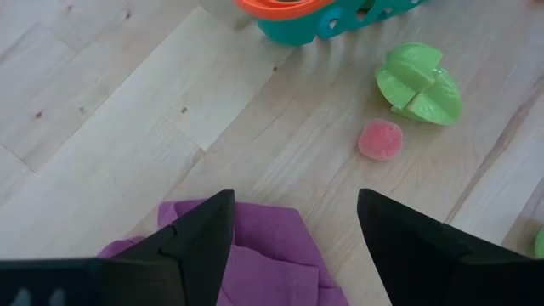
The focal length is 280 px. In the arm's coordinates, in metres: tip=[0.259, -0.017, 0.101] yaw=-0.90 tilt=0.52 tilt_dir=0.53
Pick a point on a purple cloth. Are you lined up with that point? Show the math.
Purple cloth: pixel (276, 273)
Where the gripper would land: (276, 203)
Gap right in the image ≈ -0.002 m
Gap up in the image ≈ -0.047 m
Image right, in the arm's axes = (cos(yaw), sin(yaw)) = (cos(-0.90), sin(-0.90)) = (0.622, -0.783)
Image up, in the arm's axes = (-sin(yaw), cos(yaw)) = (0.783, 0.622)
Move = gap right × image right + gap up × image up = -0.002 × (0.622, -0.783) + (-0.047) × (0.783, 0.622) = (-0.038, -0.028) m
Goal = tip + move = (0.259, -0.017) + (-0.038, -0.028) = (0.221, -0.045) m
Length of the move = √((-0.038)² + (-0.028)²) = 0.047 m
Lined up (within 0.02 m)? 0.047 ≥ 0.02, so no
